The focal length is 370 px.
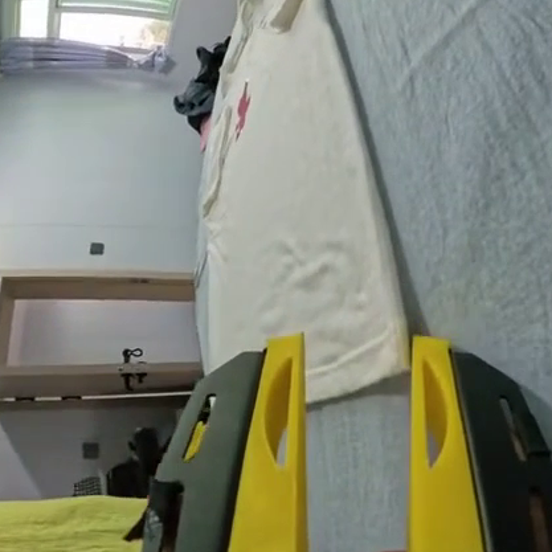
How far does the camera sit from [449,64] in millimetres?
205

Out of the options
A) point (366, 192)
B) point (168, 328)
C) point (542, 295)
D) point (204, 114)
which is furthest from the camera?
point (168, 328)

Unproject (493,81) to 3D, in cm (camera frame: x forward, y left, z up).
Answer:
(17.1, -11.1, 11.4)

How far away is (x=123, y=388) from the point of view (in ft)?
7.89

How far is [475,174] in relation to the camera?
17.9cm

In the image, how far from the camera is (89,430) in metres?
2.69

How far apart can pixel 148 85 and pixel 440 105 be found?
529.5 centimetres

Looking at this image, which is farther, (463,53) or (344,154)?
(344,154)

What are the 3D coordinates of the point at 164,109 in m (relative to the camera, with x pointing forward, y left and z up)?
(4.465, 1.427, 2.083)

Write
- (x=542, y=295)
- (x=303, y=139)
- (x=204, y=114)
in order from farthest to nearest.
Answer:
(x=204, y=114), (x=303, y=139), (x=542, y=295)

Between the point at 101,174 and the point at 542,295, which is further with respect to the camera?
the point at 101,174

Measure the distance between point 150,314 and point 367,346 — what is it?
381.5 centimetres

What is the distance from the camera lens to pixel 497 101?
16.7 centimetres

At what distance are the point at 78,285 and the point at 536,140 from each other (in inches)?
148.69

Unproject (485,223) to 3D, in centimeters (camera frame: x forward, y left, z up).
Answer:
(17.0, -10.4, 3.1)

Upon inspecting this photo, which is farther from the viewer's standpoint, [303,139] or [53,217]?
[53,217]

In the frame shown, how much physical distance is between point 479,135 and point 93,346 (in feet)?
12.75

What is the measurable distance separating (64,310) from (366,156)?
3.95 meters

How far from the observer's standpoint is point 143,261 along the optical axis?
11.789ft

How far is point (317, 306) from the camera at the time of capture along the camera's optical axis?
340 mm

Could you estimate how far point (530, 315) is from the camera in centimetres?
13.8

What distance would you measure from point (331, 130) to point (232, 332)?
1.308ft

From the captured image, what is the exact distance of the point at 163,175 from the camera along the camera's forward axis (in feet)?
13.28
